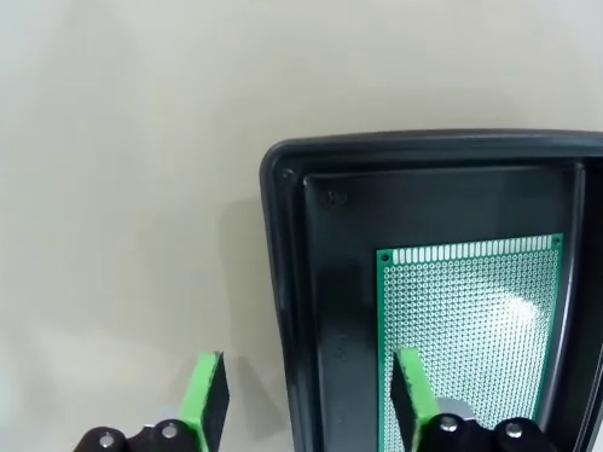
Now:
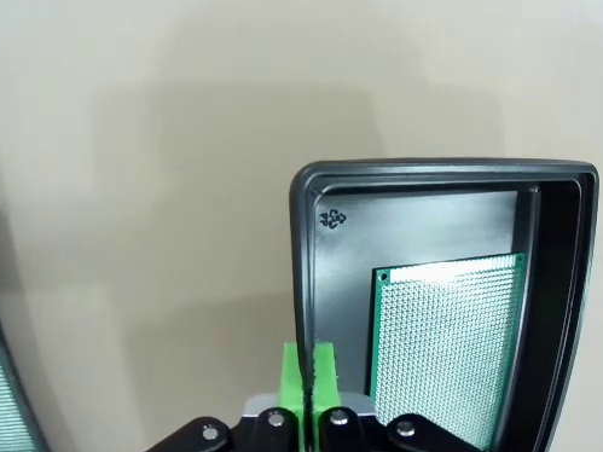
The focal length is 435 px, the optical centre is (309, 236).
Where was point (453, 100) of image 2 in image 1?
[13, 175]
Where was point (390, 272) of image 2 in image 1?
moved
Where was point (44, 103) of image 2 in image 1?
out of view
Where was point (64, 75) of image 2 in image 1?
out of view
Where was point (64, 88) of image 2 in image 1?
out of view
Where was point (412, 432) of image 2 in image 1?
on the gripper
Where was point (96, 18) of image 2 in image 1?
out of view
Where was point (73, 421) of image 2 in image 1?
out of view
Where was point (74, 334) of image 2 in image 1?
out of view
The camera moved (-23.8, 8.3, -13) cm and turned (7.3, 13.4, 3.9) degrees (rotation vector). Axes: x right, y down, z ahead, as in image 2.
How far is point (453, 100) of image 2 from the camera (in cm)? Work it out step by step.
Match in image 1: (13, 175)
Lens distortion: too large to triangulate
Depth ≈ 24.5 cm
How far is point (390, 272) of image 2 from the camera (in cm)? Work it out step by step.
Match in image 1: it moved, so can't triangulate
Depth ≈ 15.7 cm
